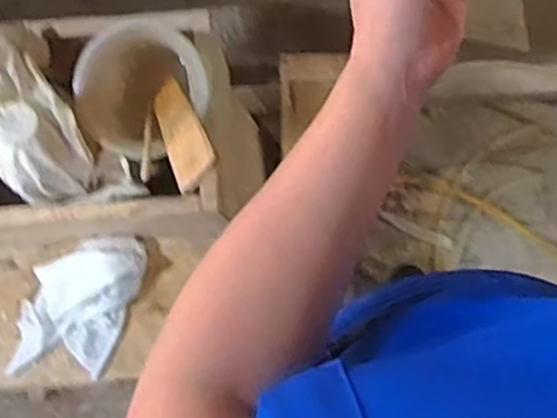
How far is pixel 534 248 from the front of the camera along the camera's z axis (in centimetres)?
133.5

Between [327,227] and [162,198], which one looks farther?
[162,198]

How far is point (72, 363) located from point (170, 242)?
166 millimetres

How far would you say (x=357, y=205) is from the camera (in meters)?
0.38

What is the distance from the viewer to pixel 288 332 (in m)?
0.35

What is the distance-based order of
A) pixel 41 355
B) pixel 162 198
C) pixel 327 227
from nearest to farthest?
pixel 327 227 → pixel 162 198 → pixel 41 355

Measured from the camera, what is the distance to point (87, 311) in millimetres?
783

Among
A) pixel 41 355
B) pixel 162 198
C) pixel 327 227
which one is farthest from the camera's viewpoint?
pixel 41 355

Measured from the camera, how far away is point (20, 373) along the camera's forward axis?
81.1 centimetres

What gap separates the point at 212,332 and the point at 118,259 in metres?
0.46

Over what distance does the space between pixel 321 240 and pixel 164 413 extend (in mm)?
111

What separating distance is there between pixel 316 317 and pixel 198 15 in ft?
1.26

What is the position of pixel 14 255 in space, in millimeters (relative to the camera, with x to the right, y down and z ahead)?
(-294, 49, 816)

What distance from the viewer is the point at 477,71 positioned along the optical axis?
124.1cm

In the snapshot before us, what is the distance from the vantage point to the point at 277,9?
1.35m

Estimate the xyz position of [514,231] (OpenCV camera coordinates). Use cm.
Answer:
(44.3, 3.9, 134.0)

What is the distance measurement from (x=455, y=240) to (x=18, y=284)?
812 mm

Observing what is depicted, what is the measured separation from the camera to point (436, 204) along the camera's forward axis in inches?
53.03

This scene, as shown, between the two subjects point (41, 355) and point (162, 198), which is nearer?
point (162, 198)

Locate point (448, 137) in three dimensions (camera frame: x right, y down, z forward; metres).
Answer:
(0.328, -0.139, 1.367)

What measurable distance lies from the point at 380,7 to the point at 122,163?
0.32 meters

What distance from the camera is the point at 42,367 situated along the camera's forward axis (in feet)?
2.68
